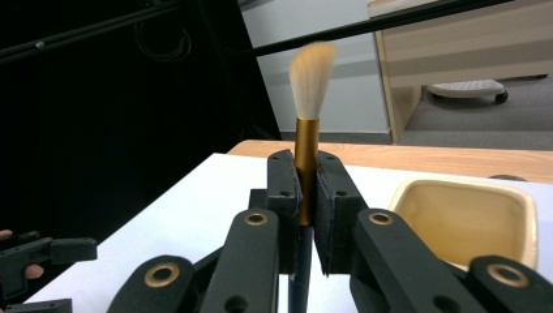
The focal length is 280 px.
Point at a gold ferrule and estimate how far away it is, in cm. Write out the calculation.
Location: (305, 149)
Endpoints: (303, 225), (307, 120)
Size in pixels = sqrt((307 - 303)^2 + (225 - 120)^2) = 105 px
Real size: about 3.5 cm
Depth = focal length * real size / size in pixels = 280 * 3.5 / 105 = 9.3 cm
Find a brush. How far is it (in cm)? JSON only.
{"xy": [312, 64], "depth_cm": 8.6}
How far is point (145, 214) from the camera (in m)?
0.534
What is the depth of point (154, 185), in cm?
144.5
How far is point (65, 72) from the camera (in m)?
1.118
